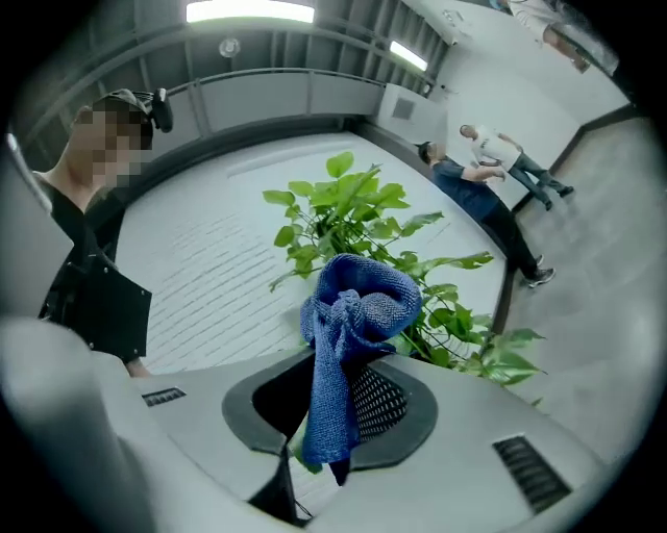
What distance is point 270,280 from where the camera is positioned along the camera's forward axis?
0.929 m

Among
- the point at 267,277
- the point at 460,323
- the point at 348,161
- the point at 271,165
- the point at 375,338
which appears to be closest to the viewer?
the point at 375,338

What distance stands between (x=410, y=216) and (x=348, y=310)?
5.296 ft

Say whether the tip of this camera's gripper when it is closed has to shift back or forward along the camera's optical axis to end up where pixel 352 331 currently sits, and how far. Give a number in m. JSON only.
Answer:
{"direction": "back", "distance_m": 0.025}

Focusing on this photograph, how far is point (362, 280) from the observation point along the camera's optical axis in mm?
103

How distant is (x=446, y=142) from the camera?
249.4cm

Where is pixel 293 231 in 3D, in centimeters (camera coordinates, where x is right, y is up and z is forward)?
(-19.9, 16.8, 74.6)

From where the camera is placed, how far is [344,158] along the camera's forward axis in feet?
1.882

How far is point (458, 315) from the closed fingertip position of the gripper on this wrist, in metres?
0.529

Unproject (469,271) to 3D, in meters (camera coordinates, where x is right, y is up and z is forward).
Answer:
(1.307, -0.051, 1.249)

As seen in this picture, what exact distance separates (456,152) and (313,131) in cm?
302.2

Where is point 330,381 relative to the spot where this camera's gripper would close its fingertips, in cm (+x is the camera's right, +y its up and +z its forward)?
(0.5, -1.1, -3.1)

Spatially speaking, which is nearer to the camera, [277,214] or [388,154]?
[277,214]

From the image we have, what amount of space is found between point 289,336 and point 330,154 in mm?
2121

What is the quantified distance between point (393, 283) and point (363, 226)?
0.661 meters

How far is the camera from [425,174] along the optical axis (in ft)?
6.207

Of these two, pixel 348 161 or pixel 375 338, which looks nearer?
pixel 375 338

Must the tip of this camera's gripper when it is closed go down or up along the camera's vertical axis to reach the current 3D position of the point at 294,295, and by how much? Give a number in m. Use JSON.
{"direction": "down", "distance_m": 0.121}

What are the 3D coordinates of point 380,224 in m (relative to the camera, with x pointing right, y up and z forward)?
(0.234, 0.209, 0.757)

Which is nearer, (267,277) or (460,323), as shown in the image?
(460,323)

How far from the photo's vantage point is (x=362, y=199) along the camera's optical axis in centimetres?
57.2

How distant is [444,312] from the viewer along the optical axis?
0.524 meters

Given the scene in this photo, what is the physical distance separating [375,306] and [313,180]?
165.4cm

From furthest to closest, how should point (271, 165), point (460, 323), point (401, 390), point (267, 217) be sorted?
point (271, 165)
point (267, 217)
point (460, 323)
point (401, 390)

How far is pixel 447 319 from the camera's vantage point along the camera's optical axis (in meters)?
0.505

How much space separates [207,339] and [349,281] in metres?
1.025

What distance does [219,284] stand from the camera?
86.0 cm
